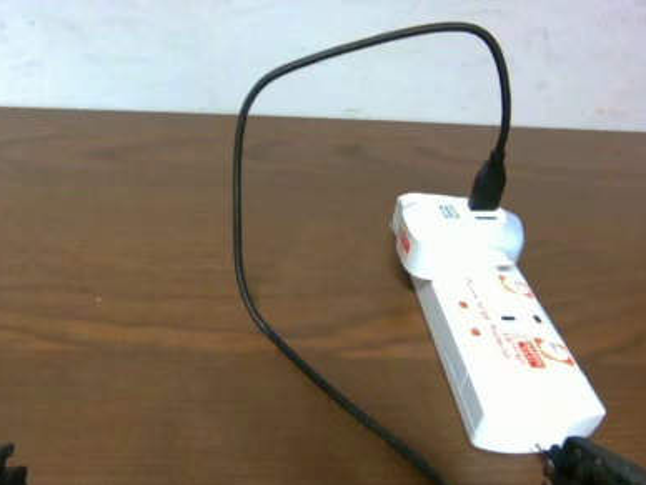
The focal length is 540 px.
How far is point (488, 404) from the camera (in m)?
0.241
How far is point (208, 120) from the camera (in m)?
0.550
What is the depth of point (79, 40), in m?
0.519
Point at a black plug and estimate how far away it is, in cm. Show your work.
Position in the image: (486, 190)
Edge pixels: (481, 211), (498, 154)
Apparent size = √((498 - 481)² + (211 - 154)²) = 59 px
Physical size ≈ 3.3 cm
Depth = focal length · physical size / apparent size = 540 · 3.3 / 59 = 30.2 cm
